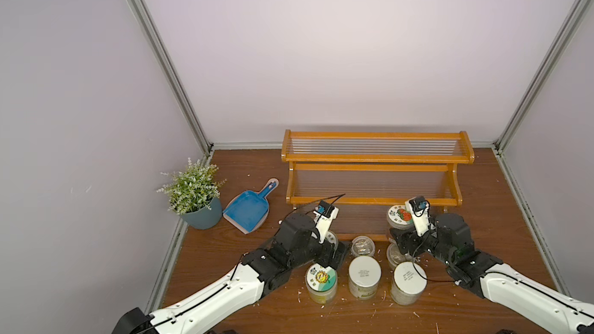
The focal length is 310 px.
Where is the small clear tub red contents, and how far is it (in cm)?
(361, 245), 89.4 cm
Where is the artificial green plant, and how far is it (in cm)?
(192, 188), 89.0 cm
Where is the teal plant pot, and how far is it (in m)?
(207, 218), 0.915 m
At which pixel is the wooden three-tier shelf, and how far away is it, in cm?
(356, 171), 97.4 cm
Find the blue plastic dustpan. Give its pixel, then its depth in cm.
(247, 210), 104.8 cm
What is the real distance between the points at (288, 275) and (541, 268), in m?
0.77
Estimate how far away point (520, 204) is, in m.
1.10
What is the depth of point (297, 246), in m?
0.63
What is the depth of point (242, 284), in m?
0.54
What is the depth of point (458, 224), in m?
0.65
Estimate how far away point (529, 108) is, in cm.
109.3
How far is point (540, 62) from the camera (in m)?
0.99
